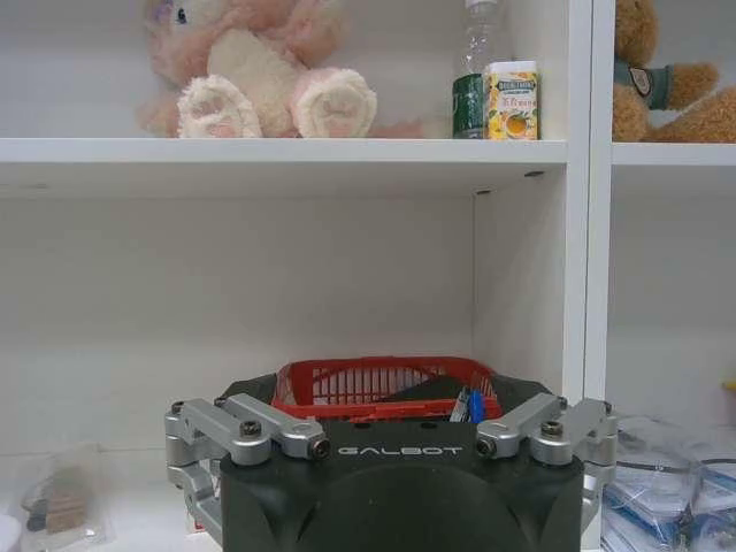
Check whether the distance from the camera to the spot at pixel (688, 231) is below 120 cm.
Yes.
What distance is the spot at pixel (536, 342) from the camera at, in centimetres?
42.2 cm.
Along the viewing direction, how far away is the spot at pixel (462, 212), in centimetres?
59.5 cm.
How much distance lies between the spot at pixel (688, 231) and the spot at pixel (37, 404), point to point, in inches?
35.4 in.
